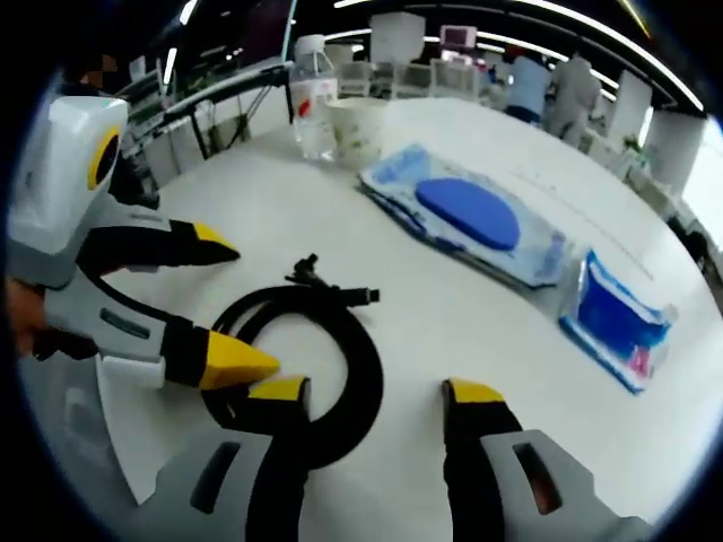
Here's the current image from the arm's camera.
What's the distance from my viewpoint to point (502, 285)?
167 millimeters
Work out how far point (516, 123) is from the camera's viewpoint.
572 millimeters
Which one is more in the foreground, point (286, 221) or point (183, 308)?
point (183, 308)
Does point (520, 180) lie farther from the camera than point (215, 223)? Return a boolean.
true
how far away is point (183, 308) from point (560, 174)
596 millimeters
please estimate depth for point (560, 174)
330 millimeters
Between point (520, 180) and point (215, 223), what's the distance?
402 millimeters
